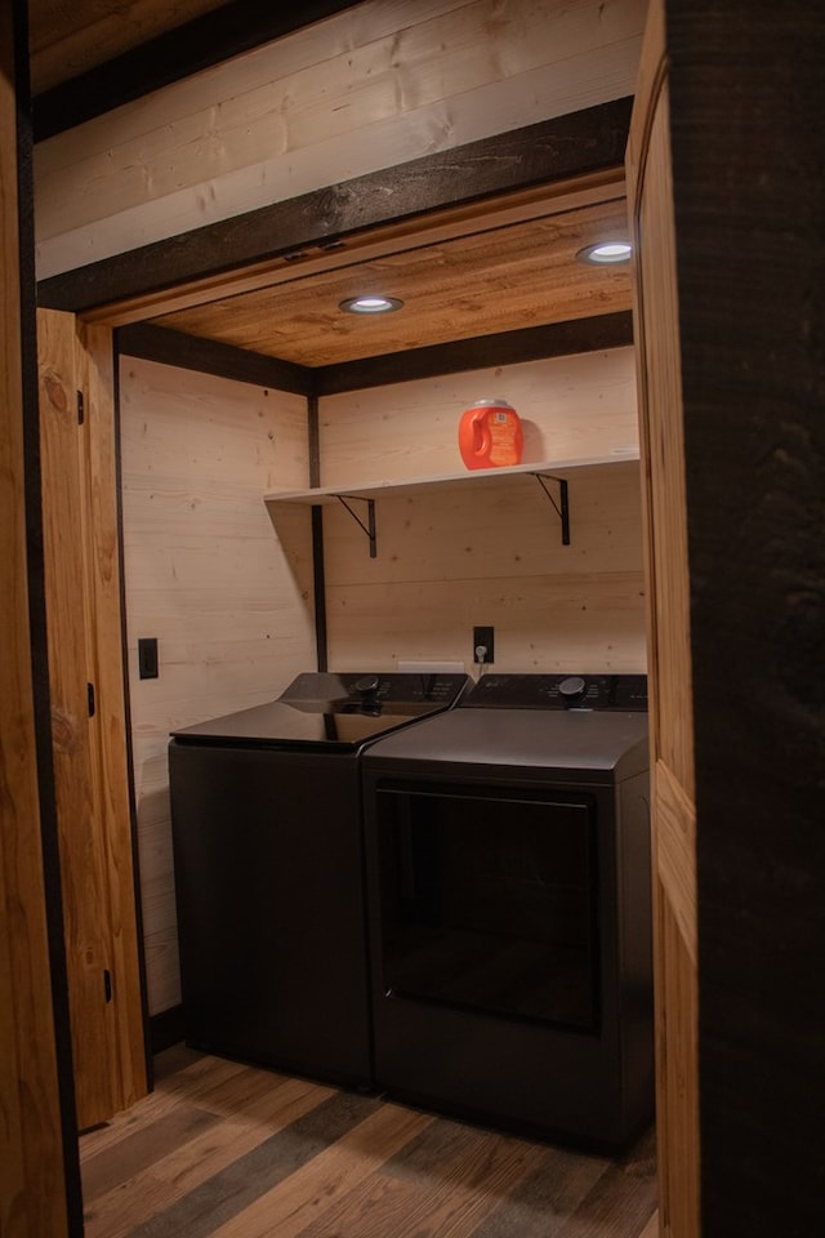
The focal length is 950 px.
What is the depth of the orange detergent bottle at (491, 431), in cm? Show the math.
Edges: (491, 400), (491, 469)
Physical size: about 20.3 cm
Size in pixels = 469 - 400 = 69 px
Distance from the camera = focal length * physical size / size in pixels = 950 * 20.3 / 69 = 279.5 cm
